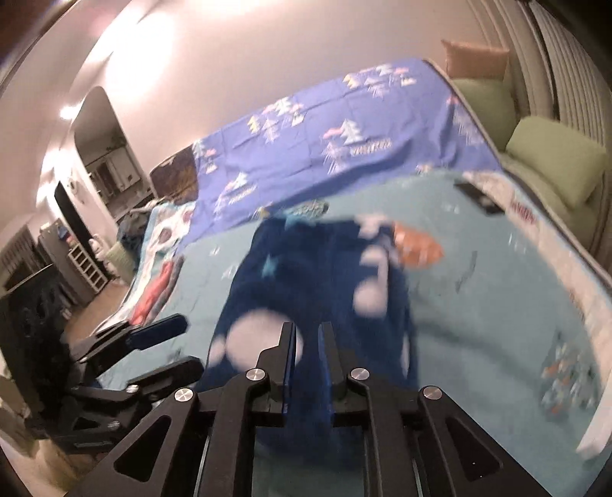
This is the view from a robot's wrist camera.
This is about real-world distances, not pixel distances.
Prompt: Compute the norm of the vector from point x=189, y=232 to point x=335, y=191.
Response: approx. 77.8 cm

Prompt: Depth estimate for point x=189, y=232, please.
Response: approx. 110.2 cm

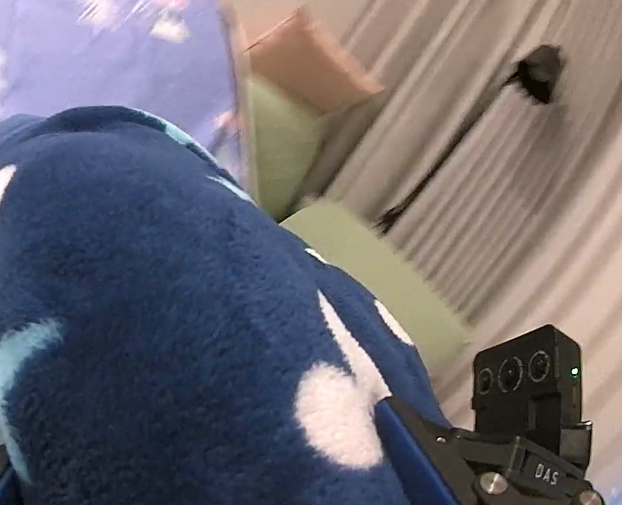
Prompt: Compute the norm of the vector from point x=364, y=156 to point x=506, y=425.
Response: approx. 109.2 cm

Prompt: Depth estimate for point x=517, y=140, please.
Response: approx. 94.2 cm

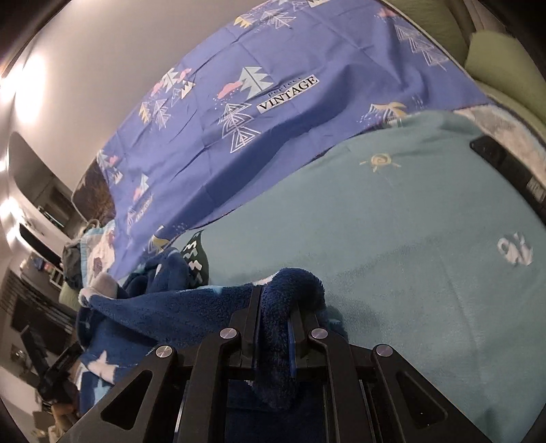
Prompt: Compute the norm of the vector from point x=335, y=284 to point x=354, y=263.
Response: approx. 2.1 cm

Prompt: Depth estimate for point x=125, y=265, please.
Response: approx. 58.3 cm

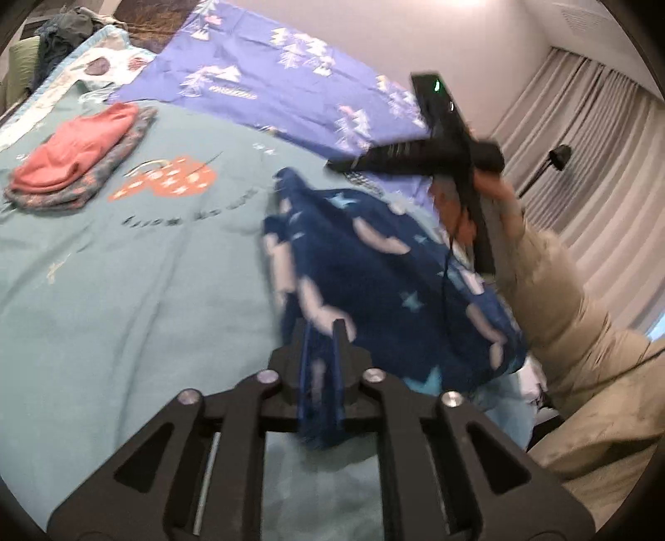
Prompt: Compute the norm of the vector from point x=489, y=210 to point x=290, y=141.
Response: approx. 63.7 cm

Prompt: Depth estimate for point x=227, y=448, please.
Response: approx. 4.8 cm

